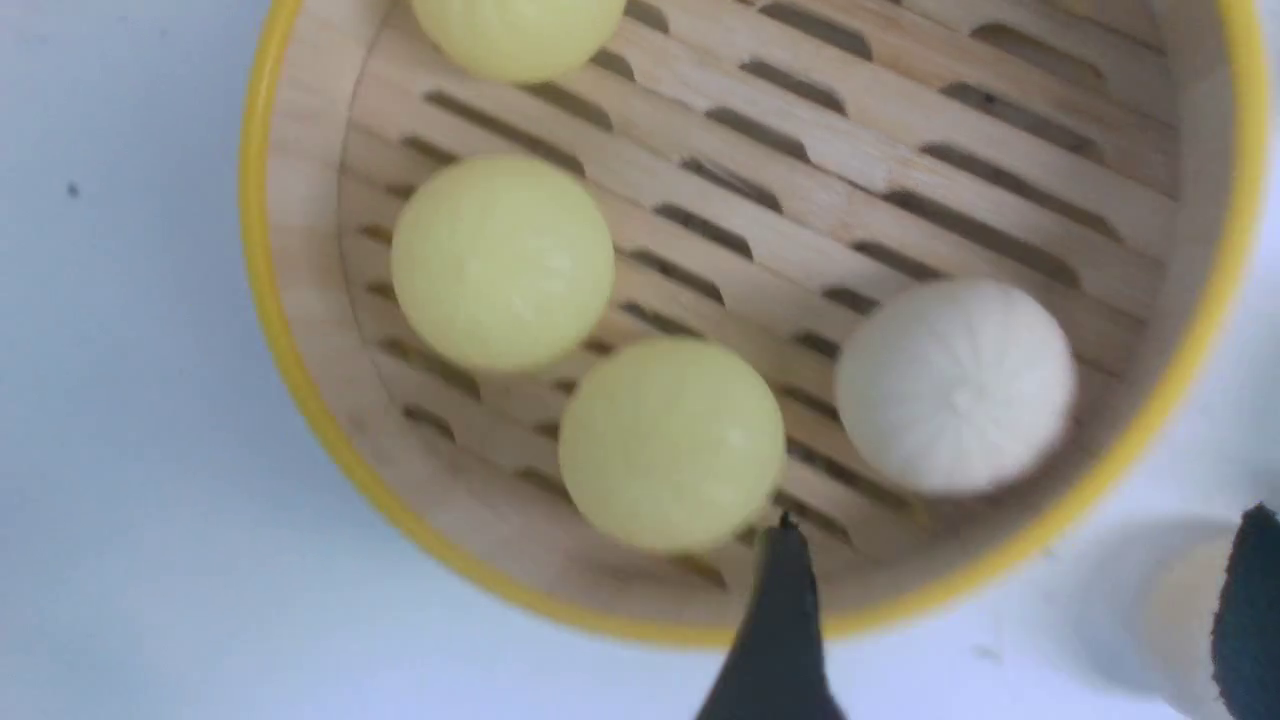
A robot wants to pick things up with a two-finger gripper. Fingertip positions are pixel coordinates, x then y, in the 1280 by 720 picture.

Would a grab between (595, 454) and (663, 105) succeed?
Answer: No

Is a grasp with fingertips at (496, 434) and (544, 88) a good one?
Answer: Yes

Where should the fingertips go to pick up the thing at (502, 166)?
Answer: [[516, 409], [521, 116]]

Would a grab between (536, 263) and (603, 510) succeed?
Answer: No

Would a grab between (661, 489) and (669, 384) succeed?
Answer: No

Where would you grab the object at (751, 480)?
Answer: [[615, 548], [744, 314]]

